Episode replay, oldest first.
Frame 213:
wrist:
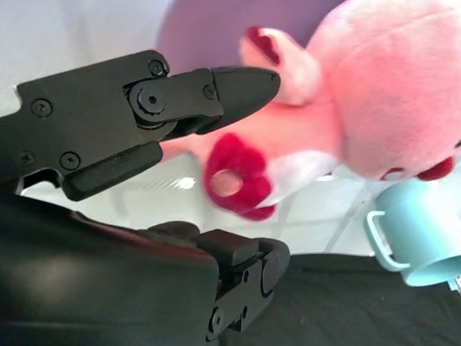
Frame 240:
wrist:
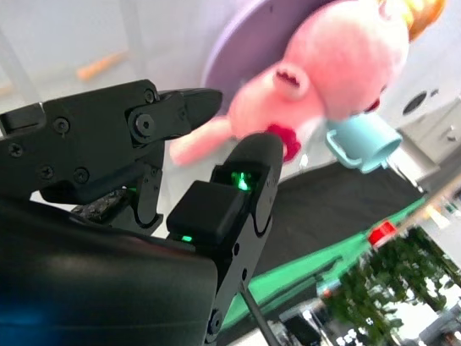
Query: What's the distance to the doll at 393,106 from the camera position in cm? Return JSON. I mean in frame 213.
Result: {"estimate_cm": 15.1}
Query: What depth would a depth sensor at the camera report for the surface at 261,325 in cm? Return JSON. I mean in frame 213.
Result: {"estimate_cm": 72.0}
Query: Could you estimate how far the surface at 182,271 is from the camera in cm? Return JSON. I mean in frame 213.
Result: {"estimate_cm": 7.6}
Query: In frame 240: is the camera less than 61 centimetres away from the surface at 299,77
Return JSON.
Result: {"estimate": true}
